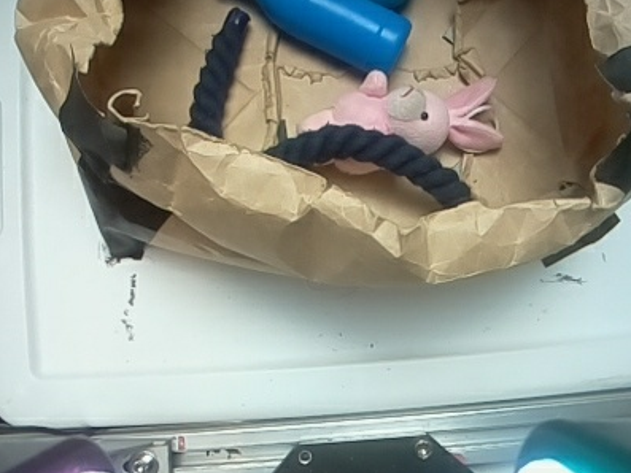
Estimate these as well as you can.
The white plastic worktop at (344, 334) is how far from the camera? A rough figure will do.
28cm.
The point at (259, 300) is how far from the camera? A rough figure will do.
28cm.
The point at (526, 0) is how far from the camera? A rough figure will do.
30cm.
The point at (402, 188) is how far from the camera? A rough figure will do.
29cm.
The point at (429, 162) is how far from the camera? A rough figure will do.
26cm.
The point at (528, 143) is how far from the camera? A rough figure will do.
29cm.
